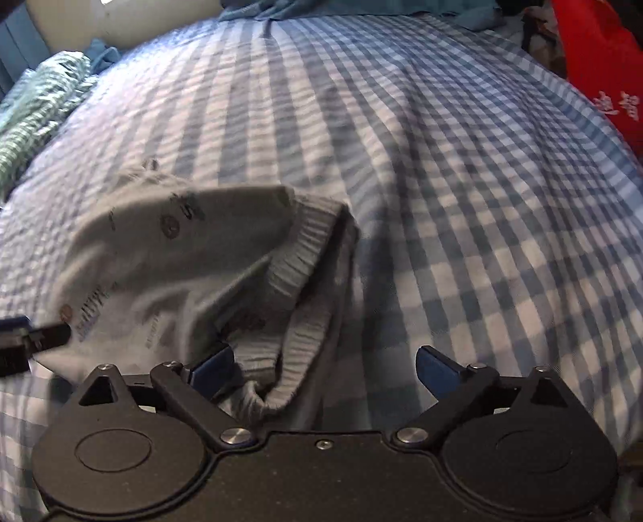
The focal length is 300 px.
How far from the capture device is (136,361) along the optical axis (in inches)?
6.95

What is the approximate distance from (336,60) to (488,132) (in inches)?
11.27

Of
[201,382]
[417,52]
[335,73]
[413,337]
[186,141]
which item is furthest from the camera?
[417,52]

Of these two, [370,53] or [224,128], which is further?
[370,53]

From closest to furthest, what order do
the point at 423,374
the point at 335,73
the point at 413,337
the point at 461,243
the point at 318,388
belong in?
the point at 423,374, the point at 318,388, the point at 413,337, the point at 461,243, the point at 335,73

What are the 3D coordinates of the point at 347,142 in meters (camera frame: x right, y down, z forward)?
(0.023, -0.141, 0.292)

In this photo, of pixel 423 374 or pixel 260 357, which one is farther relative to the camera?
pixel 260 357

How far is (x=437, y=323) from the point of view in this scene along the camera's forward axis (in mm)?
195

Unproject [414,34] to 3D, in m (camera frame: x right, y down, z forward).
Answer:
(0.202, -0.548, 0.490)

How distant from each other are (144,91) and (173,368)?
64.7 centimetres

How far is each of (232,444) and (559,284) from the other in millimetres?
258

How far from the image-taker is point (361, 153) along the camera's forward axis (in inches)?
10.97

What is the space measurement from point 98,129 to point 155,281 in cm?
49.2

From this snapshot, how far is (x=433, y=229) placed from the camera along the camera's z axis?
23.2 centimetres

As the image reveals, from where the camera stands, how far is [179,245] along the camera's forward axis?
0.614 ft

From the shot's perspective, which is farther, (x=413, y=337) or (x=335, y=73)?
(x=335, y=73)

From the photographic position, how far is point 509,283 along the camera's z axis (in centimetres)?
20.2

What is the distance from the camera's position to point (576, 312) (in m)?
0.18

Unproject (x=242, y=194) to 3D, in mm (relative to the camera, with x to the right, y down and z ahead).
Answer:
(-51, -51, 177)

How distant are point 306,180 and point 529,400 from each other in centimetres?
25.1

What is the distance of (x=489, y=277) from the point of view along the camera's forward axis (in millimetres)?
207

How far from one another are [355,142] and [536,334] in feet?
0.81

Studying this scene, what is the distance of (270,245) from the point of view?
18.6cm
